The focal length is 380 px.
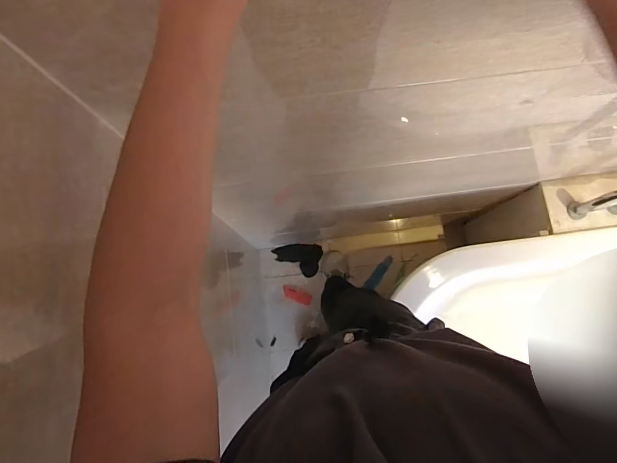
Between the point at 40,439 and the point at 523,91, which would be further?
the point at 523,91

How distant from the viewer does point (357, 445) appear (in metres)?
0.26

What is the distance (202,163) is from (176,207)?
3.6 cm

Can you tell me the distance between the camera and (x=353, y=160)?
0.71m

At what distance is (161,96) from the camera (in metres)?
0.25

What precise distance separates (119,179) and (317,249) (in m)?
1.23

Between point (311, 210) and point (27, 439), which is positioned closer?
point (27, 439)

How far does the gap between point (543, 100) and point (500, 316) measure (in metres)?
0.71

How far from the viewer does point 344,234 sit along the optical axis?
1486 millimetres

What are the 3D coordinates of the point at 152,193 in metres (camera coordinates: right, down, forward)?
(-0.107, -0.026, 0.264)

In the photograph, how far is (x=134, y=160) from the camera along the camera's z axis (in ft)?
0.87

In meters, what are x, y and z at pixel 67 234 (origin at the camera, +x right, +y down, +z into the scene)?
(-0.227, 0.003, 0.365)

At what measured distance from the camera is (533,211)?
1.04m

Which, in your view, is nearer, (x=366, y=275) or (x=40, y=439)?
(x=40, y=439)

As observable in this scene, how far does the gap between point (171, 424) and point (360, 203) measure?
805 millimetres

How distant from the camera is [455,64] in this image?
0.44 metres

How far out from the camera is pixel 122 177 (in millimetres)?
269

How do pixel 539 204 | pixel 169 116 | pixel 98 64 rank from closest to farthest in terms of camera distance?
pixel 169 116, pixel 98 64, pixel 539 204

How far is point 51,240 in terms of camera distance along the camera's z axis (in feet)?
1.12

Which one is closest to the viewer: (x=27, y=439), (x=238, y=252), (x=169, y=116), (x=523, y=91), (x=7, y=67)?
(x=169, y=116)

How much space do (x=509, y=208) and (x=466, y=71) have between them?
872 mm

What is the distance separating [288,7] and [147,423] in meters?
0.34

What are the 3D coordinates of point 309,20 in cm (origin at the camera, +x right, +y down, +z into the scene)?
(0.1, -19.1, 34.6)
